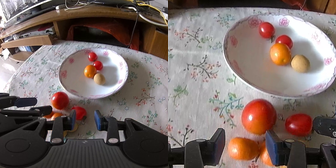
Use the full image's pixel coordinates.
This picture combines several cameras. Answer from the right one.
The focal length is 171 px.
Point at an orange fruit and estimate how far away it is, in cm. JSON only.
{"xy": [242, 148], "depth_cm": 17.6}
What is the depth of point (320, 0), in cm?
42.9
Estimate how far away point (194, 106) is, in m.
0.229
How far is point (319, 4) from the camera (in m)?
0.439
